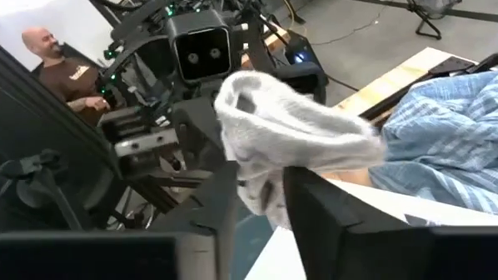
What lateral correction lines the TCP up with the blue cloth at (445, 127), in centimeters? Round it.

Right by 30 centimeters.

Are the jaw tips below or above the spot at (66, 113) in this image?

Below.

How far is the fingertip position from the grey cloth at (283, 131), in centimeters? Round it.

Around 2 centimeters.

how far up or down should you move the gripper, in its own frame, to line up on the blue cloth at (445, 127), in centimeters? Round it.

Down by 9 centimeters.

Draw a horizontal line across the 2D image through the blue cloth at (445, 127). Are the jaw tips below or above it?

Below.

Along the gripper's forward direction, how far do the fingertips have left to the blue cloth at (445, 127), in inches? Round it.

Around 12 inches.

